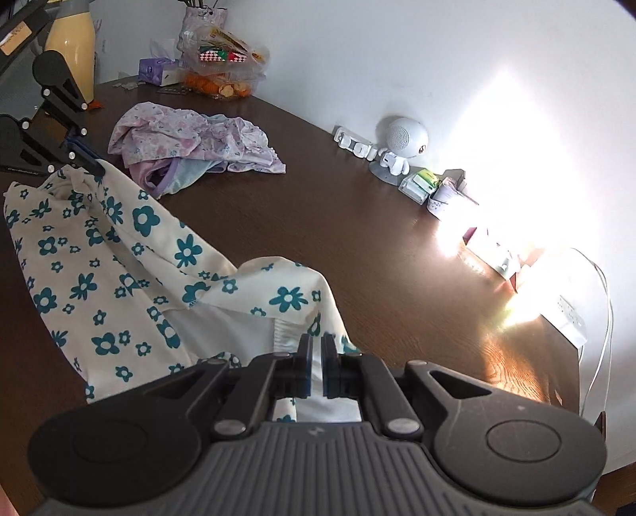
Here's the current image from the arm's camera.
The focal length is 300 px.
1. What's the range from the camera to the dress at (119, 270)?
9.7 in.
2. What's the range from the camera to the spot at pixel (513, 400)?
2.3 in.
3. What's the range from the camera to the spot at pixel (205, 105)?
22.8 in.
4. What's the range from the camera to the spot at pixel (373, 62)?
19.8 in.
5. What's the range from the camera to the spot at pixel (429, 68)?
17.7 in.
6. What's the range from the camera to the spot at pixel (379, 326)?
12.5 in.
